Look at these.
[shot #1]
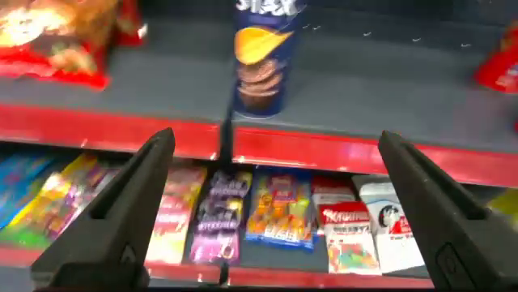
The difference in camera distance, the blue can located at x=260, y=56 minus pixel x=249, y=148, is -0.046m.
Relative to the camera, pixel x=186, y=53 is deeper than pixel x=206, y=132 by 0.106m.
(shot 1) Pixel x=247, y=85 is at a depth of 0.278m.
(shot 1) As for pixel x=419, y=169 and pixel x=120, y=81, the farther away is pixel x=120, y=81.
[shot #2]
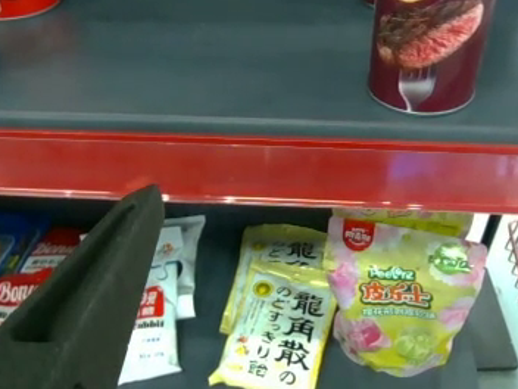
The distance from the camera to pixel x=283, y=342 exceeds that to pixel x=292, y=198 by 0.319m.
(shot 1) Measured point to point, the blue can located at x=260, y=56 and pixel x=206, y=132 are 0.102m apart.
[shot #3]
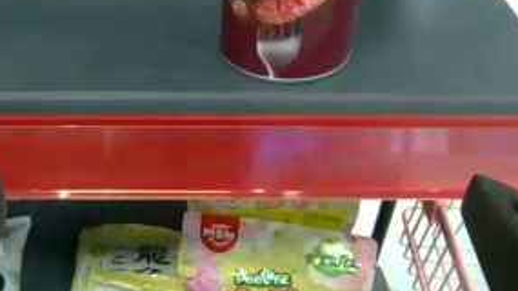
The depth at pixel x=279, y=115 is 0.280m.
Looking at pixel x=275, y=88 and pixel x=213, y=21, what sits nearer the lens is pixel x=275, y=88.
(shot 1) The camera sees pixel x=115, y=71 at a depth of 0.350m.
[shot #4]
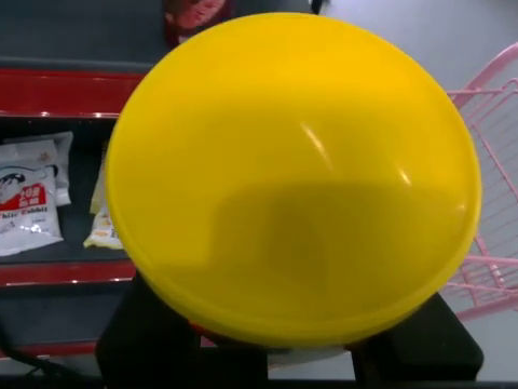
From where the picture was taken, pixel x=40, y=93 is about 0.292m away.
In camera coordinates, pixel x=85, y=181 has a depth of 0.694m.
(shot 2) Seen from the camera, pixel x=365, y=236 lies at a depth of 0.514m.
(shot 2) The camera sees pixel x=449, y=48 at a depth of 0.243m.
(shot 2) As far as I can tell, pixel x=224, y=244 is 0.749m from the camera.
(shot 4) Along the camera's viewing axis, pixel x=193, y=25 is 0.294m out.
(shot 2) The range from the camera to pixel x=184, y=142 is 0.283m.
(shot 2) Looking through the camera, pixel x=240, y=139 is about 0.277m away.
